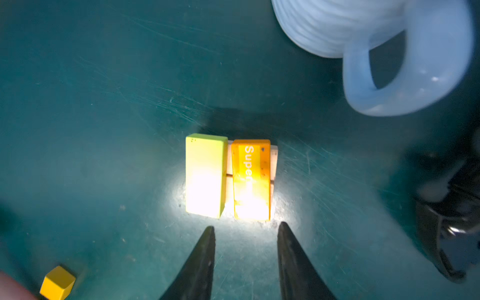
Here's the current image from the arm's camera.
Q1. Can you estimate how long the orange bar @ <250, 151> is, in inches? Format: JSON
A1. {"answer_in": 2.3}

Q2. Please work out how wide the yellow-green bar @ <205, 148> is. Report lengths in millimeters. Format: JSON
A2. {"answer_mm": 32}

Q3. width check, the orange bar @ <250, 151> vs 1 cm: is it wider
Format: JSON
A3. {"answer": true}

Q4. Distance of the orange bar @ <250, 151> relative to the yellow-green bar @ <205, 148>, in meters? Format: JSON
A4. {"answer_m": 0.034}

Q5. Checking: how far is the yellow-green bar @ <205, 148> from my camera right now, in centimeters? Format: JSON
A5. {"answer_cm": 12.7}

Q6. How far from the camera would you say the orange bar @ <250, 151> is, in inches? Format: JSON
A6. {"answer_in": 4.8}

